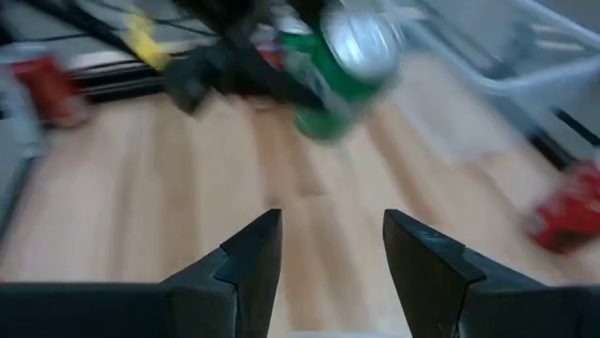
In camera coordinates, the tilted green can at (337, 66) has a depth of 19.4 cm.
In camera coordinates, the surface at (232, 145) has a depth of 46.5 cm.
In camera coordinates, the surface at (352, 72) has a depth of 19.2 cm.
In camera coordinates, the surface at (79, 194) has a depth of 41.0 cm.
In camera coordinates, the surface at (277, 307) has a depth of 31.5 cm.
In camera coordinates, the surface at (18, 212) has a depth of 39.3 cm.
